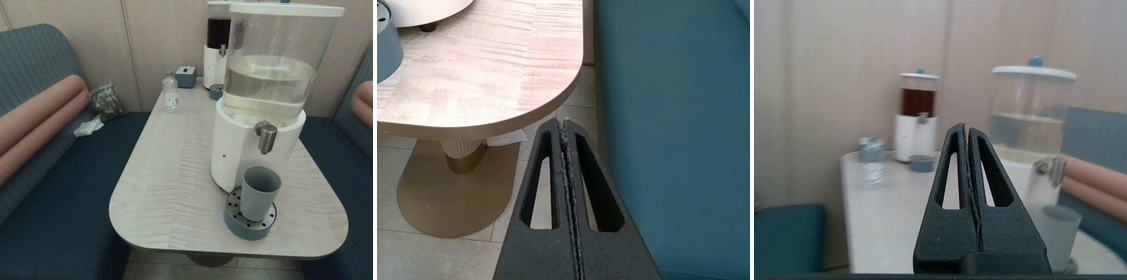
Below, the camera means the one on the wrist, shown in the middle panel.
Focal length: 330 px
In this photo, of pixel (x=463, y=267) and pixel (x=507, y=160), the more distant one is pixel (x=507, y=160).
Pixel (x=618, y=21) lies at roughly 104.5 cm from the camera.
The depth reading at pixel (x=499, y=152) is 117.2 cm.
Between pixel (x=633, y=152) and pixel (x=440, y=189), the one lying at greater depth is pixel (x=440, y=189).
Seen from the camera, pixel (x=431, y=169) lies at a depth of 109.7 cm.
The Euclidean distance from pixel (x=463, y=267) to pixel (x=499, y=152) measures 42.2 cm.
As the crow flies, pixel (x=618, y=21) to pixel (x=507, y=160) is 58.6 cm.
